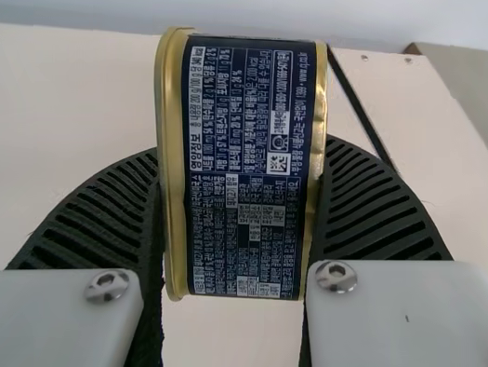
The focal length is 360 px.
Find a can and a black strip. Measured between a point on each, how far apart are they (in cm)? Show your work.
Can: at (241, 101), depth ≈ 10.0 cm
Black strip: at (374, 136), depth ≈ 55.2 cm
Offset across the image ≈ 16.5 cm
Depth offset = 55.2 - 10.0 = 45.2 cm
Straight-line distance = √(offset across the image² + depth offset²) = √(16.5² + 45.2²) = 48.1 cm
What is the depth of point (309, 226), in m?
0.109
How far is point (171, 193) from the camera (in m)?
0.106
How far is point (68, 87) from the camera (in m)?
0.360
